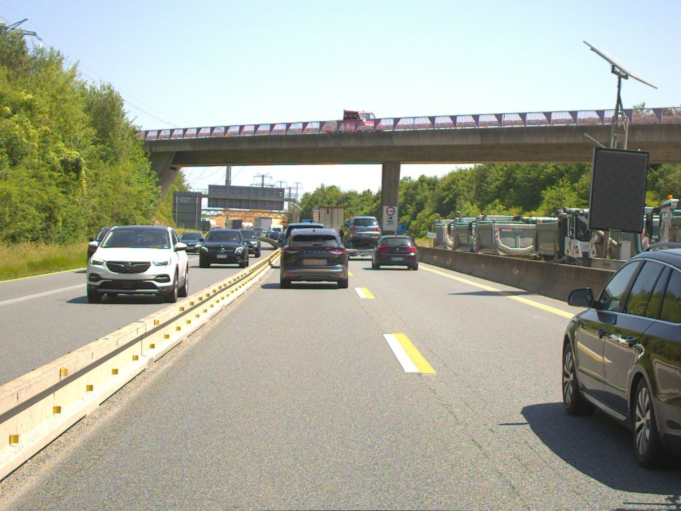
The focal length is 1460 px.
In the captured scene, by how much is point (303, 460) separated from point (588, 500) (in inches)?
82.8

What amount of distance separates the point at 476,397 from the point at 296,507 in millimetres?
5665

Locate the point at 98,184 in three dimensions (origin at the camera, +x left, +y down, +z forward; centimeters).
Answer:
(1208, -355, 7294)

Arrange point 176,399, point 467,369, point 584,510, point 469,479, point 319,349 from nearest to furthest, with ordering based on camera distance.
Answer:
1. point 584,510
2. point 469,479
3. point 176,399
4. point 467,369
5. point 319,349

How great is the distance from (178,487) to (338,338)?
1200 centimetres

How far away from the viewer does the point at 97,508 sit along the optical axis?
8.02m

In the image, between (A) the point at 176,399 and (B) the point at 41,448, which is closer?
(B) the point at 41,448

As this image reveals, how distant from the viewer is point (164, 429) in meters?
11.3

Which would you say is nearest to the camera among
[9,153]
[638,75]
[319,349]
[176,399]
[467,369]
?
[176,399]

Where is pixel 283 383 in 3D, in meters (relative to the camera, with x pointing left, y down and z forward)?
(0.56, 1.27, 14.55)

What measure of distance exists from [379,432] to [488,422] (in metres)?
1.07

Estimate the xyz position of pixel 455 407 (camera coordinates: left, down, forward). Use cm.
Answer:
(-100, 132, 1270)

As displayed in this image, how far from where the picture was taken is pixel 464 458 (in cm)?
991

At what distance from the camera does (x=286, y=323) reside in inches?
945

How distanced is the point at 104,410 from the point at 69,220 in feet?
191

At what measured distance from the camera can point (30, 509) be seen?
7845 millimetres

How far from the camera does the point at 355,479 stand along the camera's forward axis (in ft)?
29.6

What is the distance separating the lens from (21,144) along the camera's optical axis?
222ft

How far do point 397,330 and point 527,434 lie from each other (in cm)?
1158

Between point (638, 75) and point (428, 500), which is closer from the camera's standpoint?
point (428, 500)

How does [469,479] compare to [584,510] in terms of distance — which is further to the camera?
[469,479]

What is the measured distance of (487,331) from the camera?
22.4m

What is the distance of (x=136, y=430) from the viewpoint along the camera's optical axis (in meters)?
11.1
